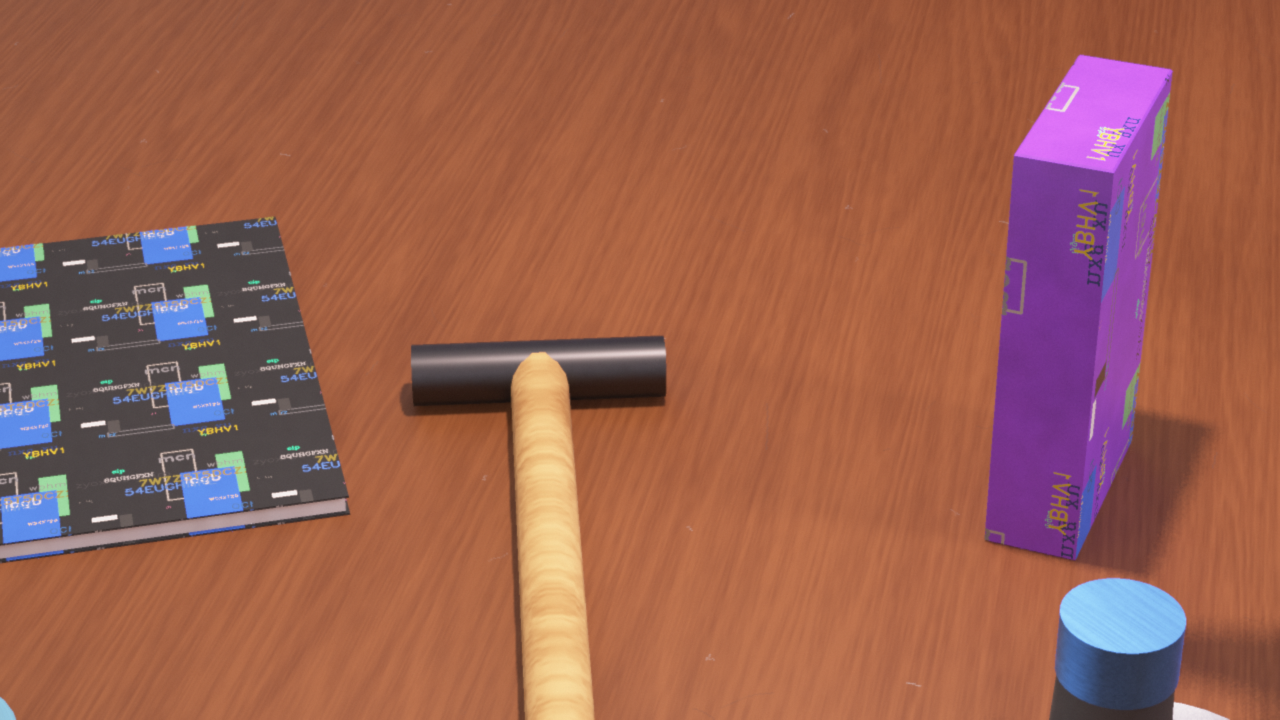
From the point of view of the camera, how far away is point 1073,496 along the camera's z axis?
1.032 m

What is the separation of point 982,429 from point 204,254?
38.1cm

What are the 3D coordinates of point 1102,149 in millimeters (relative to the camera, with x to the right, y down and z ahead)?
(171, -78, 971)

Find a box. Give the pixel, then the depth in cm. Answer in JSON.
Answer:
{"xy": [1075, 302], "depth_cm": 98.9}

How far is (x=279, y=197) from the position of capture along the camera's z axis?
1316mm

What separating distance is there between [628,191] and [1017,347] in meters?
0.355

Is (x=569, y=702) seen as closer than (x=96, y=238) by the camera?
Yes

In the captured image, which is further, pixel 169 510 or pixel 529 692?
pixel 169 510

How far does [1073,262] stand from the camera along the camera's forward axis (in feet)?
3.218

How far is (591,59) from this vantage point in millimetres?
1454

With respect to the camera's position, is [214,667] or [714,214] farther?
[714,214]

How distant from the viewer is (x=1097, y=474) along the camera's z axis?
1.055 m

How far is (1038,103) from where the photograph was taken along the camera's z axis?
1404 mm

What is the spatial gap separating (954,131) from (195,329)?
16.72 inches

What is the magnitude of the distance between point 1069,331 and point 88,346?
0.447 m

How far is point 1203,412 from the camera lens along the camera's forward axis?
1.141 m

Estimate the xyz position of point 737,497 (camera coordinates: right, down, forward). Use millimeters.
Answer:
(40, 57, 1087)

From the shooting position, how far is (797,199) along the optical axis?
4.303ft
